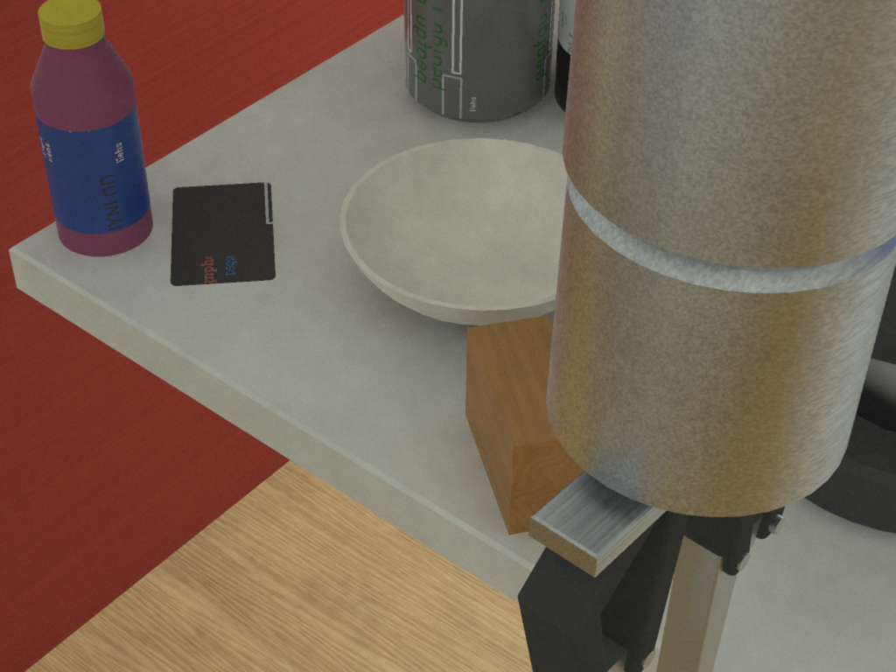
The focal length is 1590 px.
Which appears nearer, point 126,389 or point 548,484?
point 548,484

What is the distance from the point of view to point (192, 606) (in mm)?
1654

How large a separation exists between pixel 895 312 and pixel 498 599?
1073 mm

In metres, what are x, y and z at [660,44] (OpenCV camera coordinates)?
(0.031, -0.043, 0.236)

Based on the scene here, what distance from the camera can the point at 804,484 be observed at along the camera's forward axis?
293mm

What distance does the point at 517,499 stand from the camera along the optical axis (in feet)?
2.220

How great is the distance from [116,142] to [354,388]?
17.5cm

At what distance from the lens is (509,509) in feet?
2.234

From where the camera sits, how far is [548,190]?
2.778 ft

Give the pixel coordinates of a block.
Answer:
(515, 416)

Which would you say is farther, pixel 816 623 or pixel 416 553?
pixel 416 553

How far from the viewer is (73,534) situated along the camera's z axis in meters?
1.557

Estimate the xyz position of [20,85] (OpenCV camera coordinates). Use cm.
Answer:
(-33.7, -19.8, 125.4)

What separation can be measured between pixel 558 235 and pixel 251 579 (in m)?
0.940

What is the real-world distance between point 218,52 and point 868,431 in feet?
2.880

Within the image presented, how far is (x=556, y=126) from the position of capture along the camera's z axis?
931mm

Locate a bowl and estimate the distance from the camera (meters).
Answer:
[461, 228], 0.849 meters

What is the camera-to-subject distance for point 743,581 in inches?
26.47

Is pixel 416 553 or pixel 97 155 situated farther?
pixel 416 553
